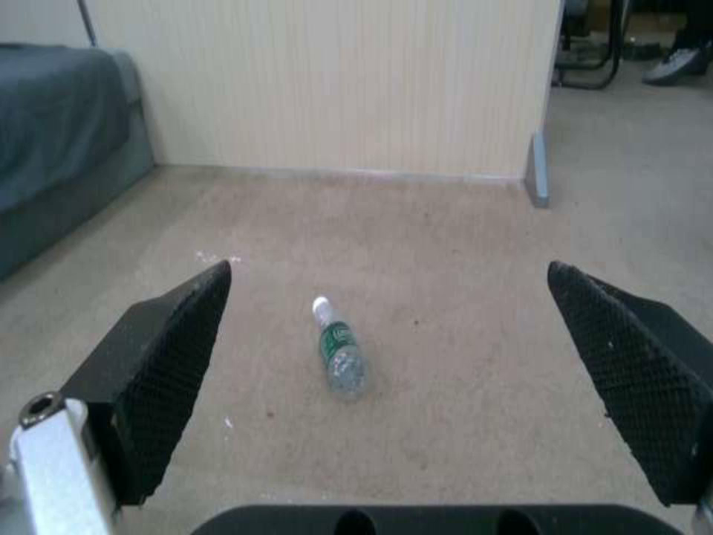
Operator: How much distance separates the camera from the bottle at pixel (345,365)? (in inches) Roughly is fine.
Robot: 20 in
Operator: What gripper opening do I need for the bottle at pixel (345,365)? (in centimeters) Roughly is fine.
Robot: 5 cm
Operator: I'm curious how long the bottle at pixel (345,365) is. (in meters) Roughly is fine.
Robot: 0.17 m
